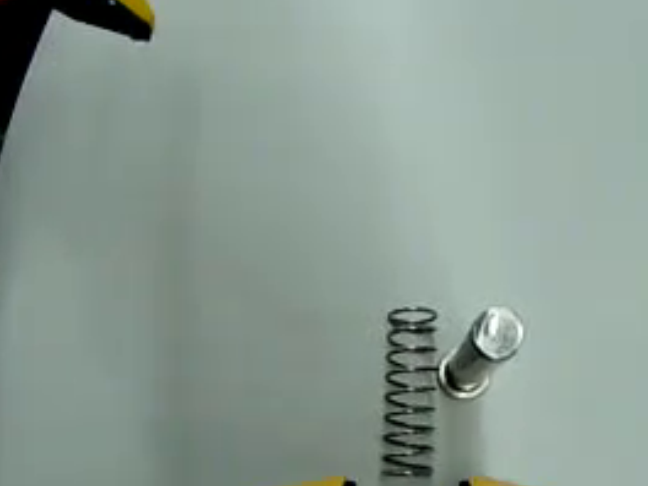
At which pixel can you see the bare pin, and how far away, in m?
(479, 352), 0.103 m

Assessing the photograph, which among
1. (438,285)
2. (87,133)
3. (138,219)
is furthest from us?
(87,133)

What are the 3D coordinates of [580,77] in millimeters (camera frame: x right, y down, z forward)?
(108, -72, 195)

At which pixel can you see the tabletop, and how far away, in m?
(597, 3), 0.214 m

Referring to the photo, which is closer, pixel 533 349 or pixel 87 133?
pixel 533 349

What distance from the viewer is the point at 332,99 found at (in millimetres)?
202

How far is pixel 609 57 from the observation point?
0.650ft

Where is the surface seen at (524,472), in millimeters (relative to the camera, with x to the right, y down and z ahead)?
(59, 71, 138)

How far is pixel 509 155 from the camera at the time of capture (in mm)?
183

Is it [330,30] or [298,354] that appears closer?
[298,354]

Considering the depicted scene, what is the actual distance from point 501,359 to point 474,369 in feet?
0.059

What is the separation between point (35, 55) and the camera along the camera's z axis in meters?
0.244

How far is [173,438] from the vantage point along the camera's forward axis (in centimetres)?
15.6

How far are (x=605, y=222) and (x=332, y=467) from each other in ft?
0.417

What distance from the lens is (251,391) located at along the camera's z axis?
0.160m

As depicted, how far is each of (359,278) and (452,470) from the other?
0.069 meters

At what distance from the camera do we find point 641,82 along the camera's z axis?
0.628 feet

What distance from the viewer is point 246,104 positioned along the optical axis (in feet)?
0.678

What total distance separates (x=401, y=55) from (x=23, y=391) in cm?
20.5
